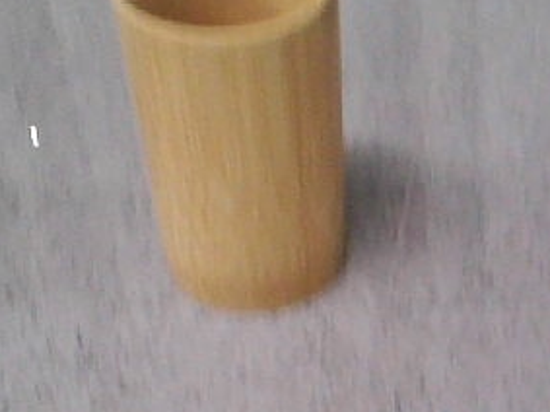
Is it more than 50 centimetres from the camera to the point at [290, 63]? Nope.
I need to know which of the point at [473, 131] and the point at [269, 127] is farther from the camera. The point at [473, 131].
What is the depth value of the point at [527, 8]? Roughly 57.8 centimetres.
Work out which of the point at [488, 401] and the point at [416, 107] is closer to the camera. The point at [488, 401].
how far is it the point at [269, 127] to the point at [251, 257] Roughly 6.0 centimetres.
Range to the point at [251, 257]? Roughly 37.2 centimetres.
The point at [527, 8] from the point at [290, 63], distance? Roughly 30.3 centimetres.
